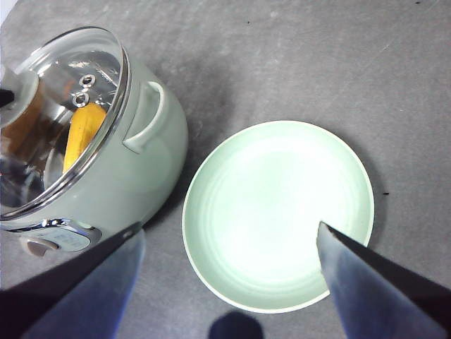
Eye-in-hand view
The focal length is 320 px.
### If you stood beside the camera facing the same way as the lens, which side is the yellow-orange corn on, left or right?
left

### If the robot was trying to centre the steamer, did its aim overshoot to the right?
yes

